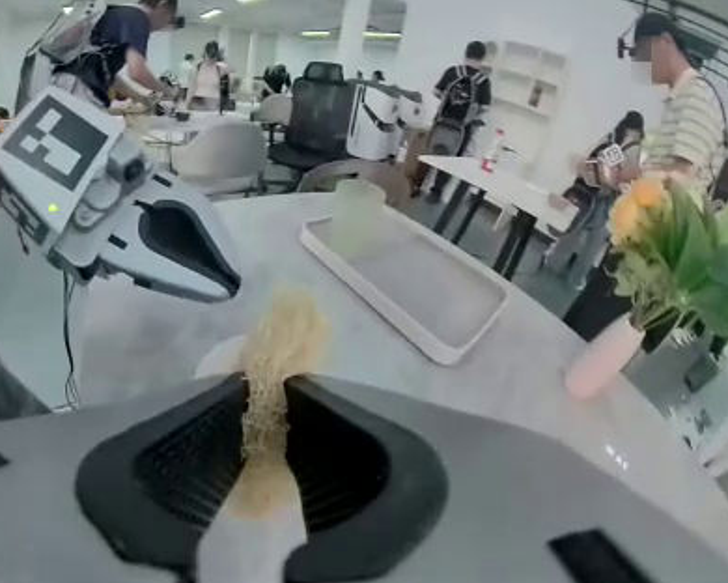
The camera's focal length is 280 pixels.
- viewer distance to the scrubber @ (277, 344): 4 in
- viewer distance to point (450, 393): 13 in
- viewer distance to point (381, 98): 103 in
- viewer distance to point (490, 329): 18 in
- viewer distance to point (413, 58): 123 in
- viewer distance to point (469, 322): 17 in
